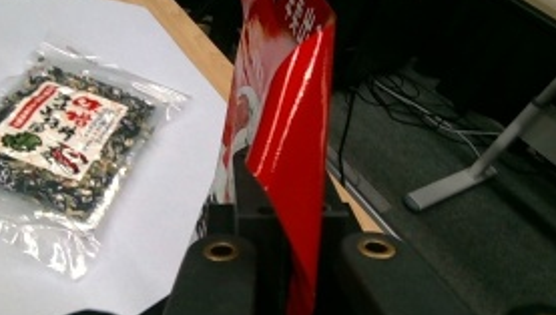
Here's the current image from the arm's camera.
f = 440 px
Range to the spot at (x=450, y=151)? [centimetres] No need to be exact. roughly 188 cm
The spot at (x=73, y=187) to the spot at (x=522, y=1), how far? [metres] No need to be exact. roughly 1.01 m
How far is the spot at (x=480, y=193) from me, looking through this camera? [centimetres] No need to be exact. roughly 174 cm
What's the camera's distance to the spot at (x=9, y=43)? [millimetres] roughly 512 mm
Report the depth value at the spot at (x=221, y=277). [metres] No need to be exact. roughly 0.06 m
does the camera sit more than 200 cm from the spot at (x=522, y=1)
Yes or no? no
